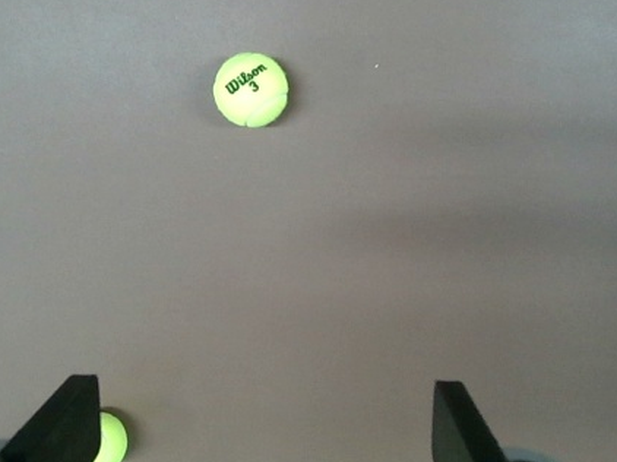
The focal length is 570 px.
[request] What's the distance from my viewpoint to the spot at pixel (220, 394), in mm? Roughly is fine. Leave out the unit.
[reply] 648
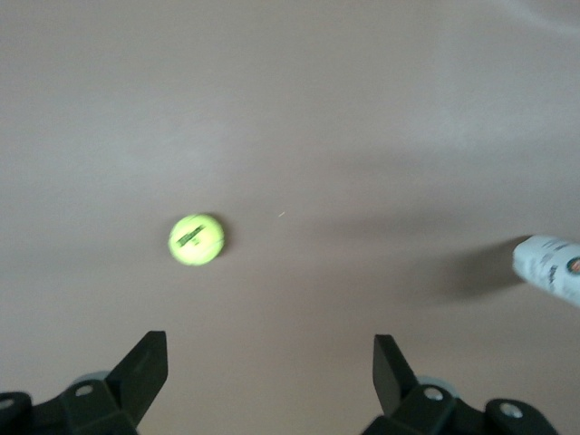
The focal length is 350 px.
[request] What's the distance from my viewpoint to the spot at pixel (241, 33), in mm? Roughly is fine. Leave out the unit.
[reply] 476
